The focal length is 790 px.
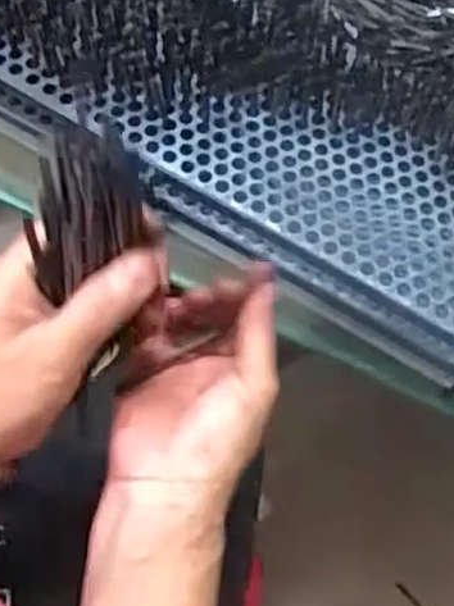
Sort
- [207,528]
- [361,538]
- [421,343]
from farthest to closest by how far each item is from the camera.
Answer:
[361,538], [421,343], [207,528]

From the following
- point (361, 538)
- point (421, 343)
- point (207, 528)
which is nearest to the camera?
point (207, 528)

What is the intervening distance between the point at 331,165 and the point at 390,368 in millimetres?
135

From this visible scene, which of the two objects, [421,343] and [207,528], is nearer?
[207,528]

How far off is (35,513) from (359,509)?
641 mm

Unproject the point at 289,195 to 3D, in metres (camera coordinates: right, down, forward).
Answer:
(0.036, -0.062, 0.447)

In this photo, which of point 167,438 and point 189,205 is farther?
point 189,205

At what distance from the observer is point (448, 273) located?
42.9 cm

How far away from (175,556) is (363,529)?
0.74 meters

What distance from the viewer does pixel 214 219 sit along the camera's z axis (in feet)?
1.56

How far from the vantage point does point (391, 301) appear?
1.402ft

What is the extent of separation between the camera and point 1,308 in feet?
1.11

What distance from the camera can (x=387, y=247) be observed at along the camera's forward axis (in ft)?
1.42

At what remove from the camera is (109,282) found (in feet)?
1.08

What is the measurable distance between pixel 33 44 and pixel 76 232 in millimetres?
189

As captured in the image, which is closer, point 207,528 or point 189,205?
point 207,528

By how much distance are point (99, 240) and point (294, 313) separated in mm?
196

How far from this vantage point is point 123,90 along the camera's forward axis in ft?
1.52

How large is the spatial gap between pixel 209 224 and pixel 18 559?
223 mm

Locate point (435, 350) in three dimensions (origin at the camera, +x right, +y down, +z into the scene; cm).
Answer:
(12.5, 2.8, 45.9)

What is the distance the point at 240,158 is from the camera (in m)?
0.45

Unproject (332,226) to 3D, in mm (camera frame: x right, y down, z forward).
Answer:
(61, -44, 441)

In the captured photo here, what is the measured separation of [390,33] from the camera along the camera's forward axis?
1.805 ft
